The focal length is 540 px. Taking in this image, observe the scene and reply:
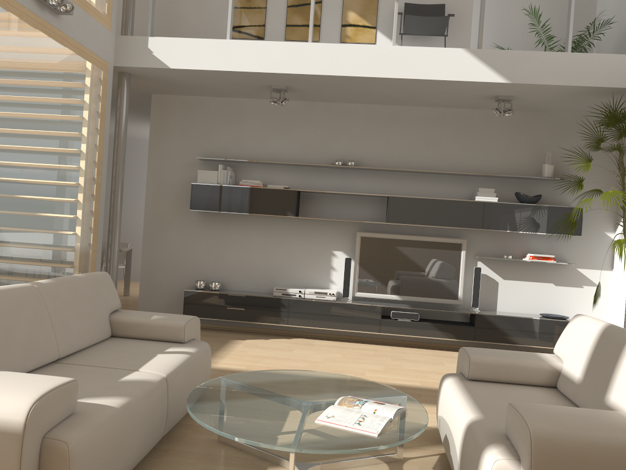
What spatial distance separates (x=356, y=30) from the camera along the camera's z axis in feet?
20.3

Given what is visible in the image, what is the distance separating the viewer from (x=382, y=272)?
6099 mm

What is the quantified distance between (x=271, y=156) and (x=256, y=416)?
420 centimetres

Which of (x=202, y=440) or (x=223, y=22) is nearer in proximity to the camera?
(x=202, y=440)

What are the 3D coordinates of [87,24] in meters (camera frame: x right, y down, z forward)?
(-1.99, -1.85, 4.78)

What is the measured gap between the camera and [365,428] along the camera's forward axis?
2383 mm

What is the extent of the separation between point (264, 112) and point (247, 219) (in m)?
1.25

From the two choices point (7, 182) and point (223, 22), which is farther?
point (223, 22)

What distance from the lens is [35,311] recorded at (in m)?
2.84

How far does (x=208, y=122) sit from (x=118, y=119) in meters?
1.14

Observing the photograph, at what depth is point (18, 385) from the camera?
6.71 feet

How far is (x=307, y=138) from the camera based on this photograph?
6257 millimetres

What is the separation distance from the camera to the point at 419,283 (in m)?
6.06

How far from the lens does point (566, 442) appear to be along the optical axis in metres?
1.98

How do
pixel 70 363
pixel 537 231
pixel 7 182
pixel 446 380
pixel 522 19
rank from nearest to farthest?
pixel 70 363 → pixel 446 380 → pixel 7 182 → pixel 537 231 → pixel 522 19

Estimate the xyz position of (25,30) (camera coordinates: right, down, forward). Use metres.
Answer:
(-2.10, -1.49, 3.95)

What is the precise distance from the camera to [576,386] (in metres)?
2.80

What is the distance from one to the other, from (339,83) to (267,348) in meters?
2.75

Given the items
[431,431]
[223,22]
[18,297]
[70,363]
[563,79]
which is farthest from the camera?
[223,22]

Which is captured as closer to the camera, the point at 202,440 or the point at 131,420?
the point at 131,420

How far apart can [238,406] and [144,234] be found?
14.0 feet

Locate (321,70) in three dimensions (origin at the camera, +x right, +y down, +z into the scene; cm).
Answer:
(8, -156, 514)

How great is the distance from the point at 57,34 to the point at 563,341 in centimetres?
433
